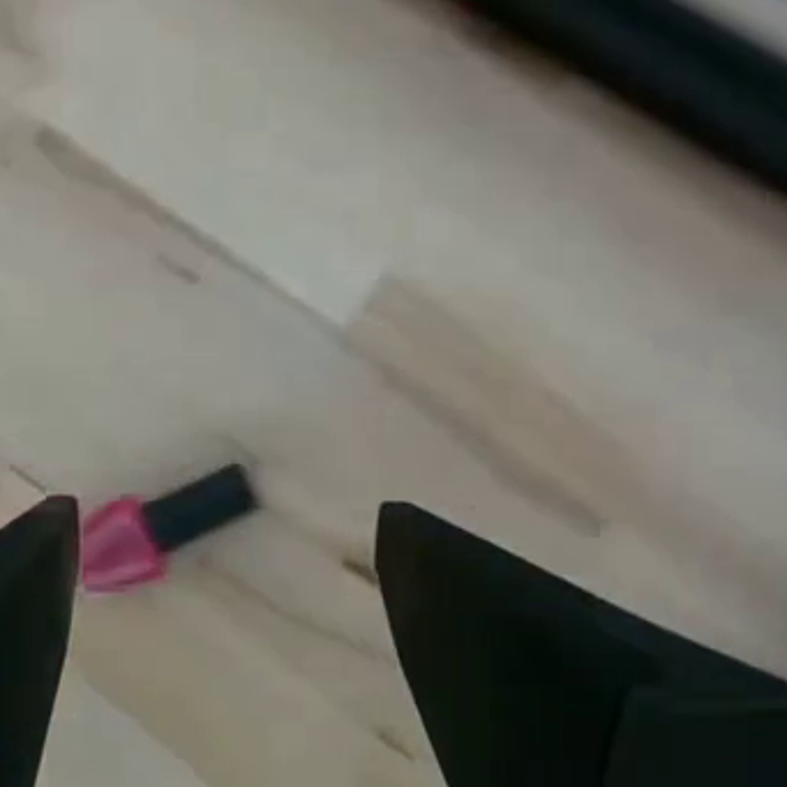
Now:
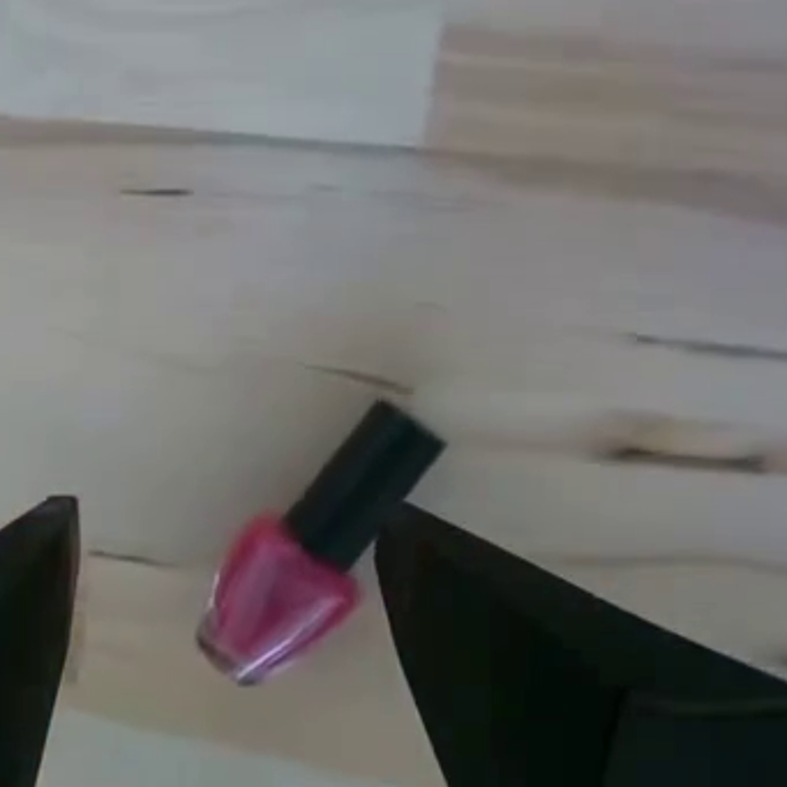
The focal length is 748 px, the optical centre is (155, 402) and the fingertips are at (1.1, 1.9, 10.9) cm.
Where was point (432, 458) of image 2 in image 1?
[246, 513]
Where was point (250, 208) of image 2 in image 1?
[226, 312]
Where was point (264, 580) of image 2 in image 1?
[112, 535]
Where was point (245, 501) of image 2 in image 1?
[120, 484]
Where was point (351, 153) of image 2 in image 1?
[303, 314]
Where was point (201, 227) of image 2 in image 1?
[192, 307]
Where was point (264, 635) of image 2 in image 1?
[93, 569]
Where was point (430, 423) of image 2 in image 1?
[258, 492]
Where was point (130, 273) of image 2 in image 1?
[133, 310]
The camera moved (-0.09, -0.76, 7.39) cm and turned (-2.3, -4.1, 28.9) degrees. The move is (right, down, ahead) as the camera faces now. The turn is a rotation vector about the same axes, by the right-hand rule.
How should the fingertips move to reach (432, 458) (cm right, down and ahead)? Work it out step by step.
Match in image 1: (246, 513)
Lens distortion: small
With the camera's turn undone = (246, 513) rotated by (2.3, 4.1, -28.9) degrees = (334, 413)
Disparity in x = 334 − 432 = -98 px
Pixels from centre = 334 − 155 = 179 px
Depth = (focal length × move right − pixels from centre × move ahead) ÷ disparity = (748 × (-0.09) − 179 × 7.39) ÷ (-98) = (-67.32 − 1322.81) ÷ (-98) = -1390.13 ÷ (-98) = 14.2 cm
Right of the camera = (x − centre x) × depth ÷ focal length = (432 − 155) × 14.2 ÷ 748 = 5.3 cm
Down from the camera = (y − centre y) × depth ÷ focal length = (458 − 402) × 14.2 ÷ 748 = 1.1 cm
From the fingertips = (right, down, depth) − fingertips = (5.3, 1.1, 14.2) − (1.1, 1.9, 10.9) = (4.2, -0.8, 3.3) cm
Would closing now pinch that exact spot? no
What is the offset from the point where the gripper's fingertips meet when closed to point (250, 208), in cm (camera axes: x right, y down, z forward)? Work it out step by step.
Match in image 1: (226, 312)
Lens distortion: small
With the camera's turn undone = (226, 312) rotated by (2.3, 4.1, -28.9) degrees = (218, 245)
Disparity in y = 245 − 208 = 37 px
Pixels from centre = 245 − 402 = -157 px
Depth = (focal length × move down − pixels from centre × move ahead) ÷ disparity = (748 × (-0.76) − (-157) × 7.39) ÷ 37 = (-568.48 − (-1160.23)) ÷ 37 = 591.75 ÷ 37 = 16.0 cm
Right of the camera = (x − centre x) × depth ÷ focal length = (250 − 155) × 16.0 ÷ 748 = 2.0 cm
Down from the camera = (y − centre y) × depth ÷ focal length = (208 − 402) × 16.0 ÷ 748 = -4.1 cm
From the fingertips = (right, down, depth) − fingertips = (2.0, -4.1, 16.0) − (1.1, 1.9, 10.9) = (0.9, -6.0, 5.1) cm
Would closing now pinch that exact spot? no
